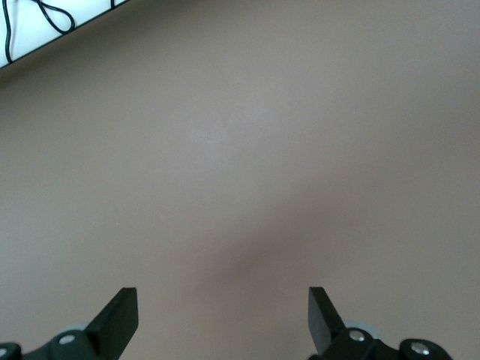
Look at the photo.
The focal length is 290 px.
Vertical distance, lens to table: 21.1 inches.
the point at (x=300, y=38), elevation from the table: 0.0 inches.
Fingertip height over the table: 14.8 inches.
